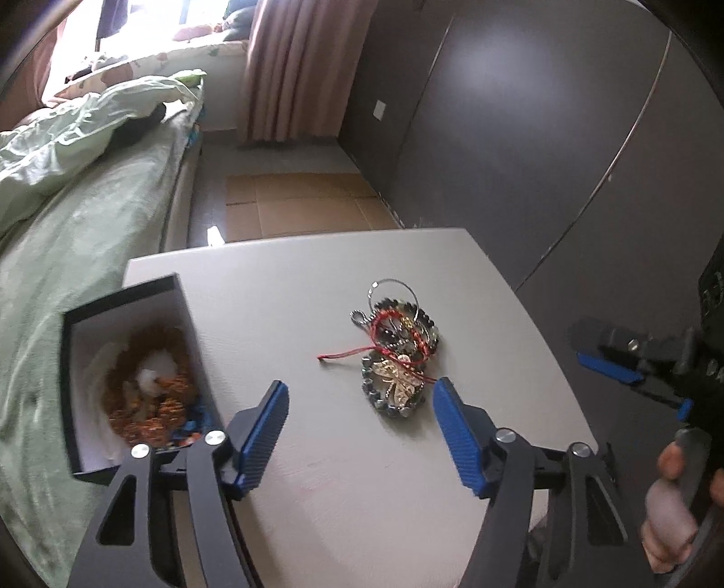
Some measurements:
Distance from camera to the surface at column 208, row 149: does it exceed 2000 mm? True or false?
false

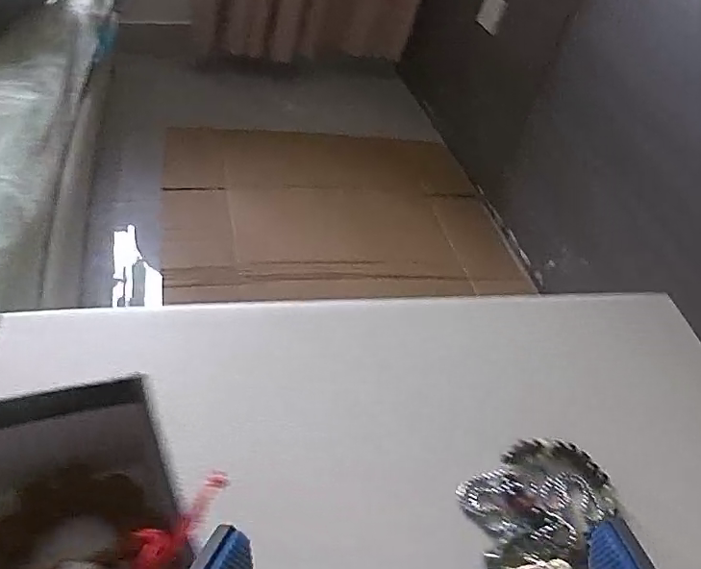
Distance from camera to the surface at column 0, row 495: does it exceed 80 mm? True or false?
true

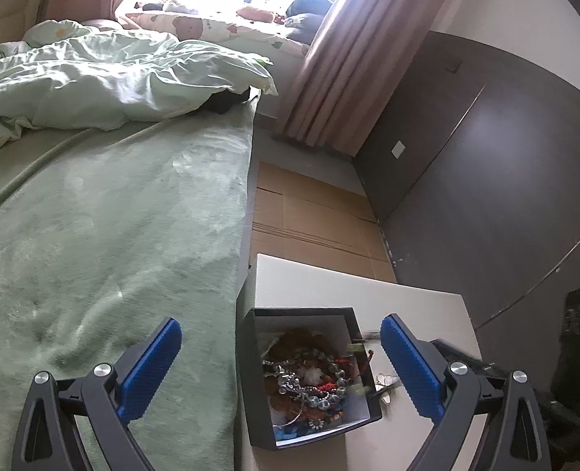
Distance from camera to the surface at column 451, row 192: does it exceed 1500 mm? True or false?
false

